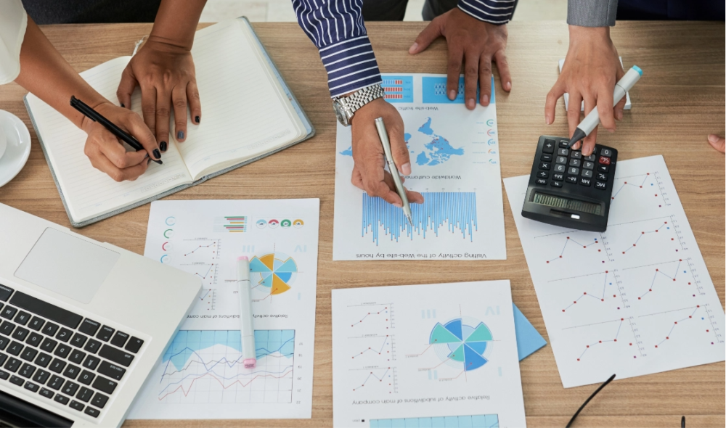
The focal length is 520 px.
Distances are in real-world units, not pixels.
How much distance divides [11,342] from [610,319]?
2.76ft

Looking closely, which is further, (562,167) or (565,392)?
(562,167)

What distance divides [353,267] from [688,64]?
0.72 m

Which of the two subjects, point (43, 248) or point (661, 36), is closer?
point (43, 248)

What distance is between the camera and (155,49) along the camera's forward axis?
96cm

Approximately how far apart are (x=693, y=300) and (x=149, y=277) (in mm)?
804

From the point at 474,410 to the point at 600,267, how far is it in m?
0.29

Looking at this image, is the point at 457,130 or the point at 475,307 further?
the point at 457,130

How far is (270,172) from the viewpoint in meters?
0.89

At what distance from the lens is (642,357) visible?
74cm

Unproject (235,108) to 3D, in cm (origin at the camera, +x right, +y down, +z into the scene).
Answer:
(-23, -19, 93)

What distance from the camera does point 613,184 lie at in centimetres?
86

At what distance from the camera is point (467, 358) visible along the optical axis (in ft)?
2.43

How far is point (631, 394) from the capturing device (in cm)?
72

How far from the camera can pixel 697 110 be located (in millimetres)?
921

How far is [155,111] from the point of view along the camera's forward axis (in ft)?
2.99

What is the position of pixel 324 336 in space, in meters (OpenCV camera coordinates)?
(-0.06, 0.18, 0.76)

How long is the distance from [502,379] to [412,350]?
5.1 inches

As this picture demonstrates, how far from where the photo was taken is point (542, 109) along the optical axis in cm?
93

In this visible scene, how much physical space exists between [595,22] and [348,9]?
420 mm

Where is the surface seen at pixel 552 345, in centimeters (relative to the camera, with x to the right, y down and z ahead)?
(27, 19, 75)
